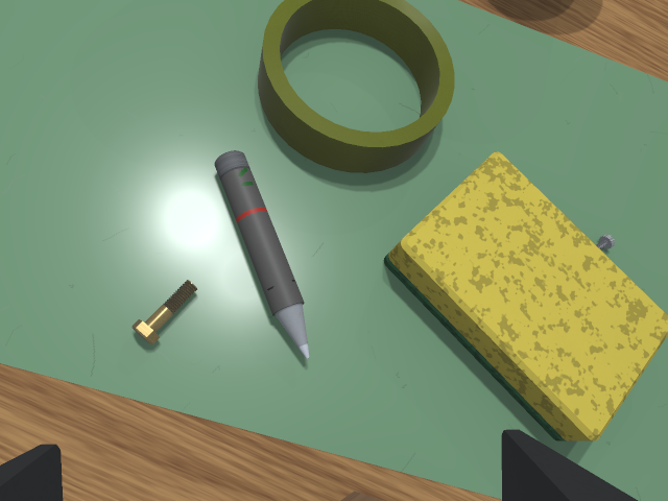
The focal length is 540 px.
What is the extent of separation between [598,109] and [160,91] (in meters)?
0.23

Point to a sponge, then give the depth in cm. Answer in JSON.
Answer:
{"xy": [531, 300], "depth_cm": 22.2}

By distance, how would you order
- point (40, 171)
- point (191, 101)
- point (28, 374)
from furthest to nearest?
point (191, 101) > point (40, 171) > point (28, 374)

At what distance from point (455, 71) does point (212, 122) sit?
0.13 metres

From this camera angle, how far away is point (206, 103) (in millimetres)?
248

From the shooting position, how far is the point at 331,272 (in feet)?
0.77

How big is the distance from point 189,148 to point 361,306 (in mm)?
103

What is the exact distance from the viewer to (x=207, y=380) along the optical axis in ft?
0.68

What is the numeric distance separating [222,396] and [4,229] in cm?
10.7

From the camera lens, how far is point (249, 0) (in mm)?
273

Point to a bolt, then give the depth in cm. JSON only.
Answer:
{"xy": [164, 313], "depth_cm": 20.5}

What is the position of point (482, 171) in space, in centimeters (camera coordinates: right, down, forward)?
(6.6, -3.5, 23.8)

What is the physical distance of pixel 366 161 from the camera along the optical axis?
243 millimetres

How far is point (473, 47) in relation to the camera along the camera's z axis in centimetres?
29.7

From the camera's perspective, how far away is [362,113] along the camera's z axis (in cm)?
26.6

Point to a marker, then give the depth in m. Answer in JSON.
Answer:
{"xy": [263, 245], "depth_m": 0.217}

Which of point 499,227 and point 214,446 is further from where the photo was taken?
point 499,227

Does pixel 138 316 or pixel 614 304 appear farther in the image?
pixel 614 304

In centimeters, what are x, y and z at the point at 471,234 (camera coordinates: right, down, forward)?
(5.8, -0.7, 22.6)

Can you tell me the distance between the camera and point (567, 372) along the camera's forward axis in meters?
0.21
